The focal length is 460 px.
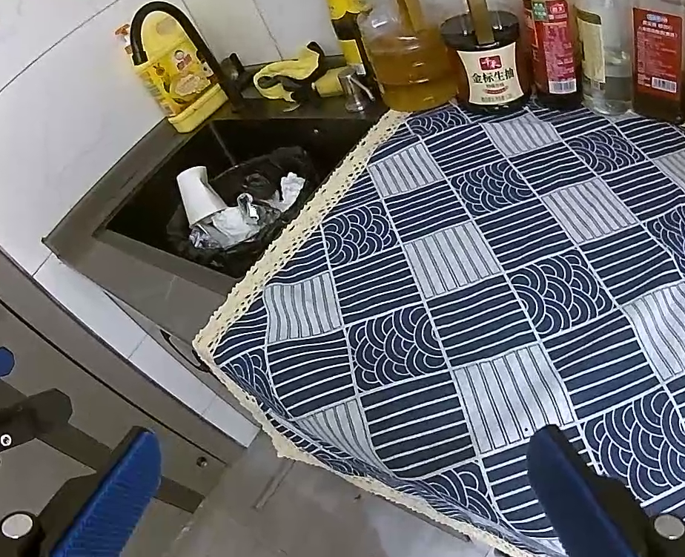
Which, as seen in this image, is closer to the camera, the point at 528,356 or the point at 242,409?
the point at 528,356

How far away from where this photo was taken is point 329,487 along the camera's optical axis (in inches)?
46.42

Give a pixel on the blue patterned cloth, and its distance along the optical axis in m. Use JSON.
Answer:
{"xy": [606, 289], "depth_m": 0.331}

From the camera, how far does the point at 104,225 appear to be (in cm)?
72.7

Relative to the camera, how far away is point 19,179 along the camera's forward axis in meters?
0.651

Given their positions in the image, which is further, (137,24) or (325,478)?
(325,478)

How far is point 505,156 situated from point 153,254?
47.0 centimetres

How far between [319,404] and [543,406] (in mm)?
174

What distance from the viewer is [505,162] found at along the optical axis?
46.8 cm

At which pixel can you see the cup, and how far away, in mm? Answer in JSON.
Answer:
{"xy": [196, 193], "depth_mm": 711}

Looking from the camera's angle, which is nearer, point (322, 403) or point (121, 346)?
point (322, 403)

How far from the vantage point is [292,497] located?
1193mm

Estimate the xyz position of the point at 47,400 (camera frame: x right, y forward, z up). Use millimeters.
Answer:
(-131, 165, -52)

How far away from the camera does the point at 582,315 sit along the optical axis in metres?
0.324

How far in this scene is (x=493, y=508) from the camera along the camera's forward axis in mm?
263

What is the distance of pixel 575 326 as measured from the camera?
0.322 meters

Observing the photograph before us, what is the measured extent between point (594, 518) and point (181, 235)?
2.348 feet

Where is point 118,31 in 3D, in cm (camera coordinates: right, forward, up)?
(-41.6, 69.0, 47.0)

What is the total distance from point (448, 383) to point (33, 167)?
30.46 inches
